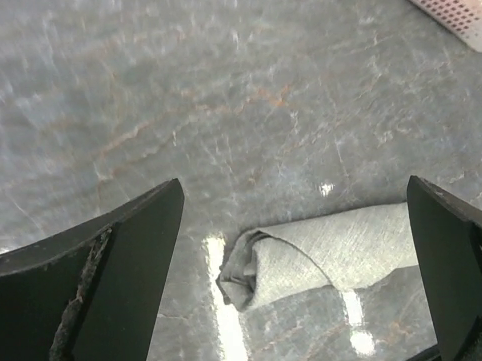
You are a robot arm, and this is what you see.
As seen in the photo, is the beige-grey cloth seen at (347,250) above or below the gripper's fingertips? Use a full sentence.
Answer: The beige-grey cloth seen at (347,250) appears below the gripper's fingertips in the photo.
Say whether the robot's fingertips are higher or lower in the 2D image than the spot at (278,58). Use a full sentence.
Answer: In the 2D image, the robot's fingertips appear lower than the spot at (278,58).
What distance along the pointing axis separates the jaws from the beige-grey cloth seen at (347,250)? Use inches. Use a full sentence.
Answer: Along the tool axis, the beige-grey cloth seen at (347,250) sits beyond the tool tip by 2.9 inches.
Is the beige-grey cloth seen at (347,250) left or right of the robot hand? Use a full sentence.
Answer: In this image, the beige-grey cloth seen at (347,250) sits on the gripper's right.
